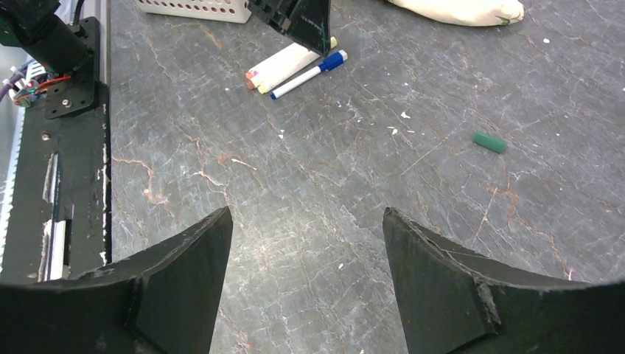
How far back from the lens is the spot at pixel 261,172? 0.353 meters.
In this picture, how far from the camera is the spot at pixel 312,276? 0.296 meters.
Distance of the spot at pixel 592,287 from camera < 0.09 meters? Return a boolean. True
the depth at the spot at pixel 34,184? 0.384 meters.
